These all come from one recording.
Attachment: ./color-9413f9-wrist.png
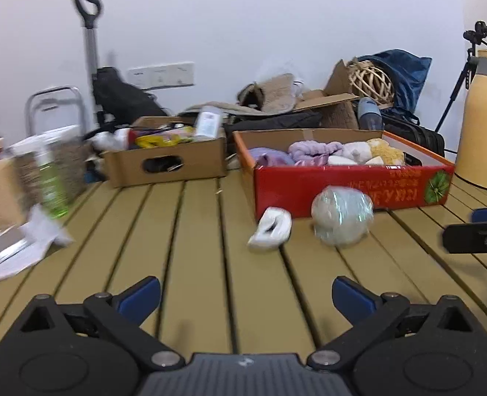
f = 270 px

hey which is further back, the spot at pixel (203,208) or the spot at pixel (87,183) The spot at pixel (87,183).
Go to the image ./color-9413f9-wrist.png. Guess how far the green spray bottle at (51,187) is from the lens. 35.1 cm.
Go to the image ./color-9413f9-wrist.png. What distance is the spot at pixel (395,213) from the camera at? 34.7 cm.
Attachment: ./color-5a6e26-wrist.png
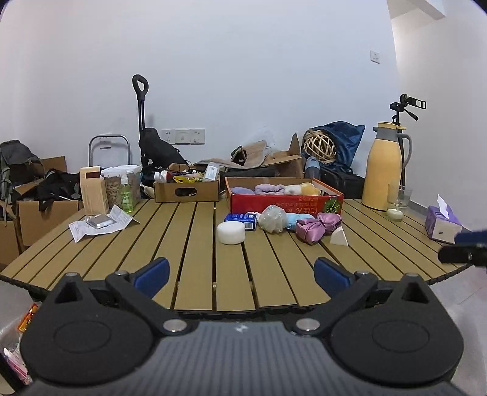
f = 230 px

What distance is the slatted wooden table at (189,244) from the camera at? 46.5 cm.
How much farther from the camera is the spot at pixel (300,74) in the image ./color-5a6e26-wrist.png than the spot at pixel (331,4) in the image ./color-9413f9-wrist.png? 33.1 cm.
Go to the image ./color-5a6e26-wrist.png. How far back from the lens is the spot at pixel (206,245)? 46.3 cm.
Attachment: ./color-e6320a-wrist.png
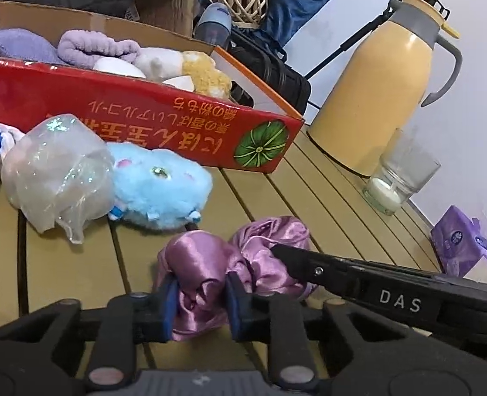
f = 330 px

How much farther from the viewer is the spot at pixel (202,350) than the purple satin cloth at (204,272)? 2.1 cm.
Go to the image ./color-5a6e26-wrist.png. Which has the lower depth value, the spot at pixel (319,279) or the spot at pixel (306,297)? The spot at pixel (319,279).
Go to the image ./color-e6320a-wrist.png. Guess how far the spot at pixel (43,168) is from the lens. 13.6 cm.
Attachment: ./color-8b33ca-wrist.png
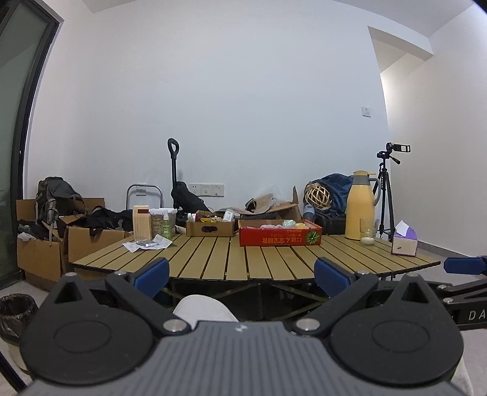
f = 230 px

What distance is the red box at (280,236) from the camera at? 85.1 cm.
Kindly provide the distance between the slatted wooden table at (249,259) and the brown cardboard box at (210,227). 36.5 cm.
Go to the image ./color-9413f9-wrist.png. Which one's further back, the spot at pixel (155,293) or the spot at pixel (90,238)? The spot at pixel (90,238).
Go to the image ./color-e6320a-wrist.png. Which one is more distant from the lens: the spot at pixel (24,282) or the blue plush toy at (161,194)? The blue plush toy at (161,194).
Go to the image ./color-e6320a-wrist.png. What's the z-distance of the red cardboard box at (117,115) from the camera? 22.0 cm.
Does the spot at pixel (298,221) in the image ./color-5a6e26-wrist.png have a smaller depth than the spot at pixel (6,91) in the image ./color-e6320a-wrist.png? No.
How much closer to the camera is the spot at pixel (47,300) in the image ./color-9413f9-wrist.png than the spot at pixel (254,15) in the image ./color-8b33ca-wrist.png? 144.6 cm.
